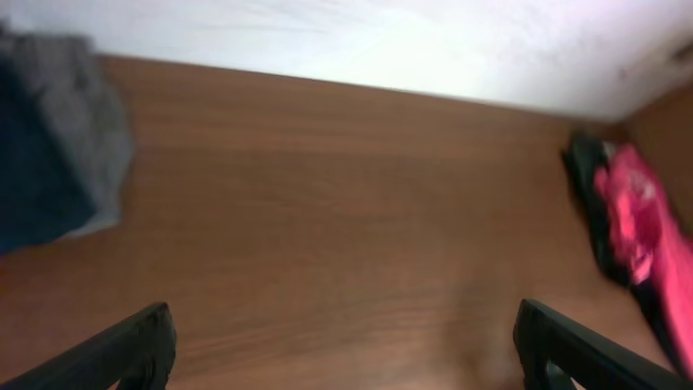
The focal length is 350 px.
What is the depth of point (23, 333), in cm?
32.3
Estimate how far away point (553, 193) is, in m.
0.70
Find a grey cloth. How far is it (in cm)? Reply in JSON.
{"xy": [70, 90], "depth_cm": 40.9}
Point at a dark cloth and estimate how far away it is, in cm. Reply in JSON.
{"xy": [47, 207], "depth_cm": 32.7}
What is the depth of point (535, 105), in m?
0.81
